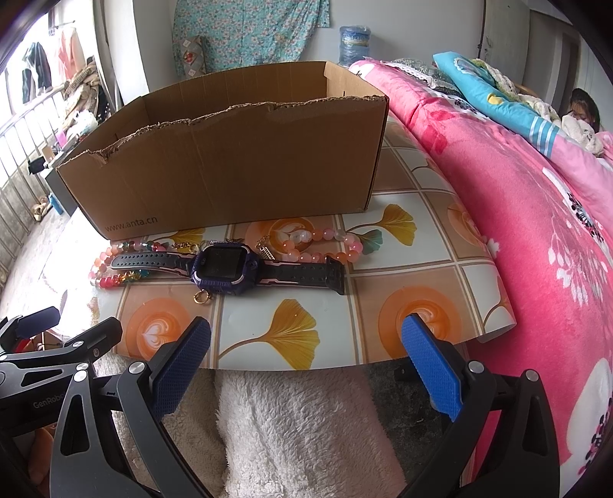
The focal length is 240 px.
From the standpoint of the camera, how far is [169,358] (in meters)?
0.073

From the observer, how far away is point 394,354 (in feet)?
0.466

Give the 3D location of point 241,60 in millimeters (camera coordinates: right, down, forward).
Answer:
(-546, -1691, 1501)

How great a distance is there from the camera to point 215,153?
0.503ft

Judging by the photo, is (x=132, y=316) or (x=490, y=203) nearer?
(x=132, y=316)

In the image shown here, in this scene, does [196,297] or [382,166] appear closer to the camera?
[196,297]

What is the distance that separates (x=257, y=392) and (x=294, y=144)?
0.633 feet

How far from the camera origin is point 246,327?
0.516ft

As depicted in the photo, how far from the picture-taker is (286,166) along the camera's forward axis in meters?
0.172

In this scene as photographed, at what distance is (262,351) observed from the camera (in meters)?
0.147

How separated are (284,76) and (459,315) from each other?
36.8cm

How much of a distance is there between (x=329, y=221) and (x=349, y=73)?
15.9 cm

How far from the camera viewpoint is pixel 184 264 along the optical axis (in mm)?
179

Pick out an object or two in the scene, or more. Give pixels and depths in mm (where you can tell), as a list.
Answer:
- open cardboard box (230,172): 170 mm
- gold ring (202,298)
- pink bead bracelet (329,245)
- smartwatch (225,269): 170 mm

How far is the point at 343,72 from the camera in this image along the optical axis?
20.1cm

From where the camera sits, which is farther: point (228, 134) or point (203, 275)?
point (203, 275)

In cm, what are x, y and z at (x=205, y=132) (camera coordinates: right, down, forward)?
(-6.8, -8.3, 13.7)

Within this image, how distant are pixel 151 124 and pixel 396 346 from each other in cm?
45.3
